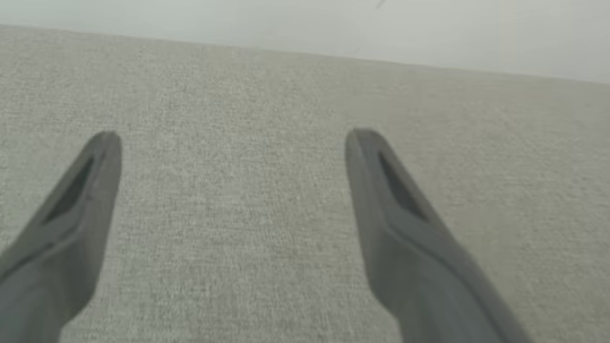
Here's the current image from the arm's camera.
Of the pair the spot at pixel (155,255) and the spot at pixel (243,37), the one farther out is the spot at pixel (243,37).
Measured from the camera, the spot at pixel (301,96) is 34 centimetres away.
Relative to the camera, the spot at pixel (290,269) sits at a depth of 22 centimetres.
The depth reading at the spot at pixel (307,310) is 20 centimetres.
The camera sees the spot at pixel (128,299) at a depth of 19 centimetres.
